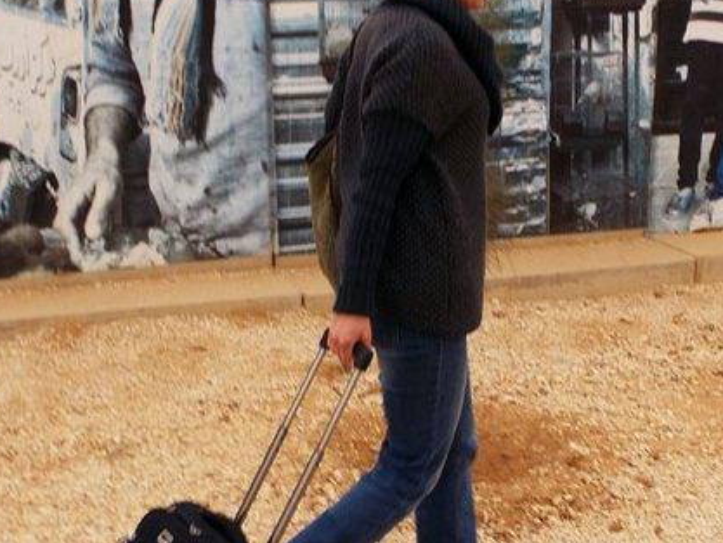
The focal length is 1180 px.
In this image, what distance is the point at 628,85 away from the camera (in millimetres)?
6838

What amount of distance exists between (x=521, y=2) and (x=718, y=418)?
2.78m

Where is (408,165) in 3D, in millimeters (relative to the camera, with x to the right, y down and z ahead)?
(100, -227, 2539)

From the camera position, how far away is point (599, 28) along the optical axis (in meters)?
6.70

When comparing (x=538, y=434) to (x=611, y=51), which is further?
(x=611, y=51)

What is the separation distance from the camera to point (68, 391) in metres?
4.94

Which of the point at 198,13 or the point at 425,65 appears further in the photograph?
the point at 198,13

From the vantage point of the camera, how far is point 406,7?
2621mm

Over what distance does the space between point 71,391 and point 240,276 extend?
154cm

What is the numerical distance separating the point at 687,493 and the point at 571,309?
7.40 feet

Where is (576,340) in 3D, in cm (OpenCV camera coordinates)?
(104, 34, 573)

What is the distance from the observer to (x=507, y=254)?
22.0 ft

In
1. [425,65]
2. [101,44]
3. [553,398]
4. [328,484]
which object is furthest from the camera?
[101,44]

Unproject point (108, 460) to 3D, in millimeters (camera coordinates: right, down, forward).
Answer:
(-918, 685, 4279)

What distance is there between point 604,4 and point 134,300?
311 centimetres

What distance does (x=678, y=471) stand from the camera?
4.24 meters

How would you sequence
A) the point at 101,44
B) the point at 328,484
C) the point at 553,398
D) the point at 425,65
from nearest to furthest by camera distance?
1. the point at 425,65
2. the point at 328,484
3. the point at 553,398
4. the point at 101,44

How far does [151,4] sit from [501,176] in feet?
7.08

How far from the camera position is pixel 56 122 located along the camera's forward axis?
591 centimetres

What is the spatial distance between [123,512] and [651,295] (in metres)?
3.61

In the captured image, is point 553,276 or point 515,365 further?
point 553,276

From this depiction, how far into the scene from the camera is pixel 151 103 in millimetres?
6015

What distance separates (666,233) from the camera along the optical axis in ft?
23.5
